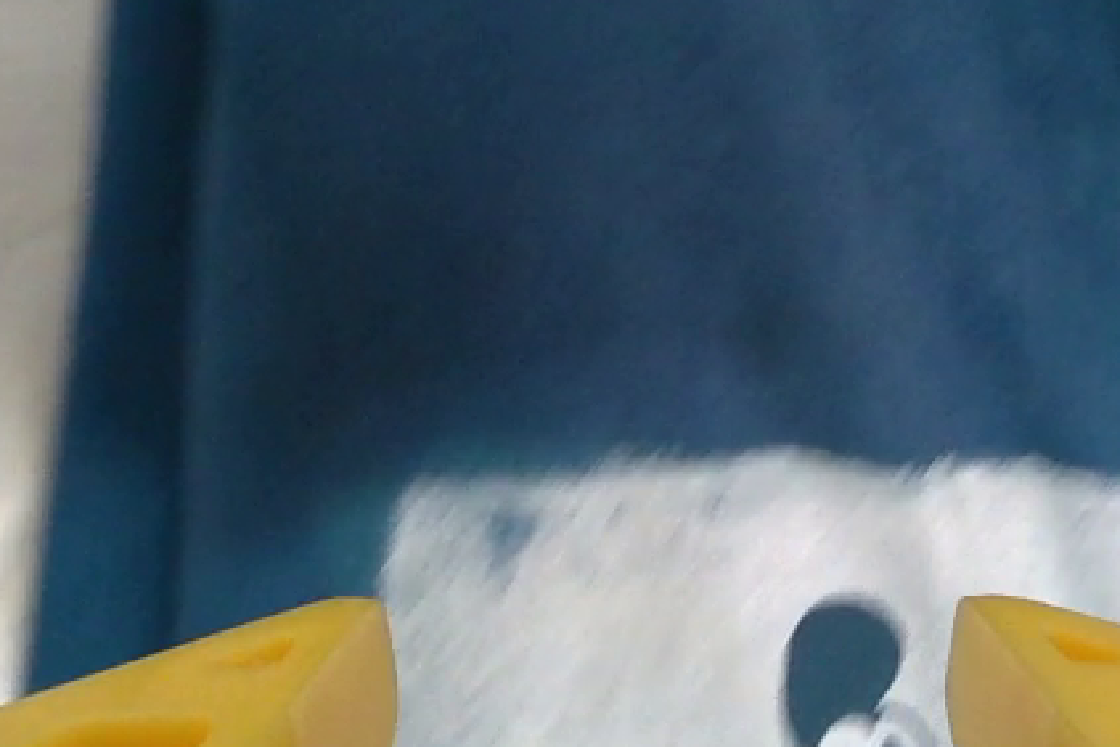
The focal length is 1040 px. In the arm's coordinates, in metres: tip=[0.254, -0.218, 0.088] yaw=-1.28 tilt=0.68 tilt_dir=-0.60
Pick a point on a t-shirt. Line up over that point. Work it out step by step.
T-shirt: at (740, 91)
Spot straight below the gripper: (442, 501)
Error right in the picture: about 0.046 m
Error up in the picture: about 0.057 m
Picture right, in the arm's axes = (cos(yaw), sin(yaw)) = (cos(-1.28), sin(-1.28)) = (0.287, -0.958)
Picture up, in the arm's axes = (-sin(yaw), cos(yaw)) = (0.958, 0.287)
Move = error right * picture right + error up * picture up = 0.046 * (0.287, -0.958) + 0.057 * (0.958, 0.287) = (0.068, -0.028) m
Target = tip + move = (0.254, -0.218) + (0.068, -0.028) = (0.322, -0.246) m
Distance to move = sqrt(0.068^2 + (-0.028)^2) = 0.074 m
Lined up to begin with (within 0.02 m)? 0.074 >= 0.02, so no
